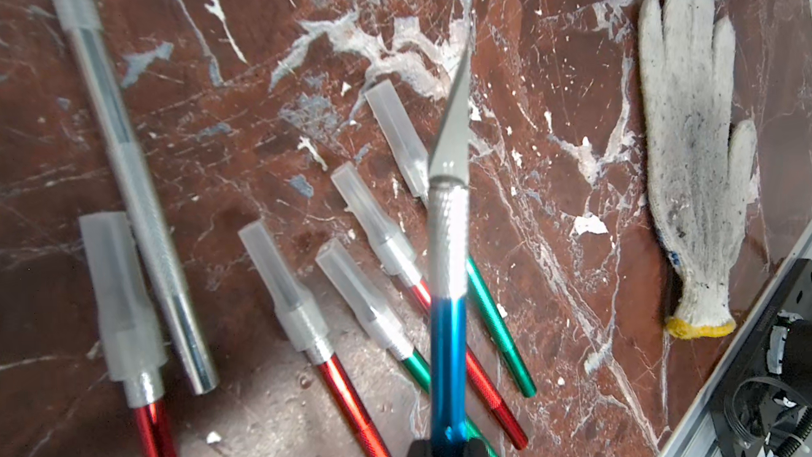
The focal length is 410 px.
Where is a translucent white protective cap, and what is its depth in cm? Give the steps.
Position in the image: (378, 318)
Opposite edges: (325, 243), (406, 358)
Apparent size = √((406 - 325)² + (358 - 243)²) = 141 px
Physical size ≈ 4.9 cm
Depth = focal length · physical size / apparent size = 410 · 4.9 / 141 = 14.2 cm
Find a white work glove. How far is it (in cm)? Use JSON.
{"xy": [697, 162], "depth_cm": 27.6}
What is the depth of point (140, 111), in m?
0.12
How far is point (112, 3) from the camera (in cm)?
11.2
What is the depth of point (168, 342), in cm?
11.8
